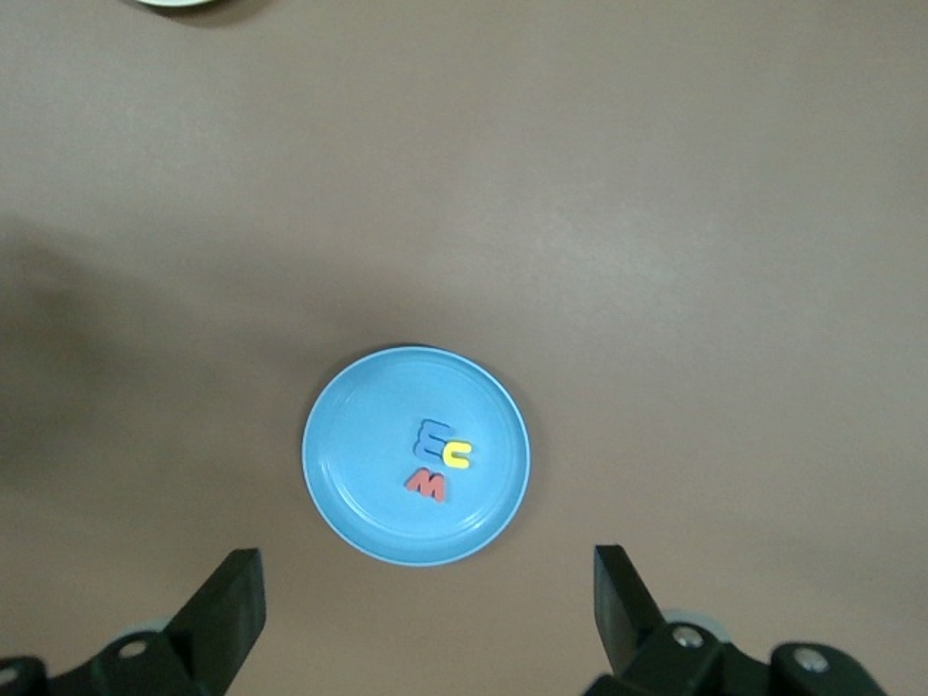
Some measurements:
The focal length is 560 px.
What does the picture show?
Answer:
A blue plate holding three colourful letters sits on a plain brownish surface, with black gripper fingers at the bottom and the edge of a pale object at the top.
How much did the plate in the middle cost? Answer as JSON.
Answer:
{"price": null, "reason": "can't tell from the photo"}
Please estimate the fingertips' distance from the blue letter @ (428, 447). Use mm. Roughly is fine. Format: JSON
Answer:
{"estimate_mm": 338}
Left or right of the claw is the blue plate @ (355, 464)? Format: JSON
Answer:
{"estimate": "left"}
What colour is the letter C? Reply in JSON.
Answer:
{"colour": "yellow"}
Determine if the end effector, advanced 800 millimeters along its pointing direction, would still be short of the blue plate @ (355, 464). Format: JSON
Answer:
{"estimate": false}
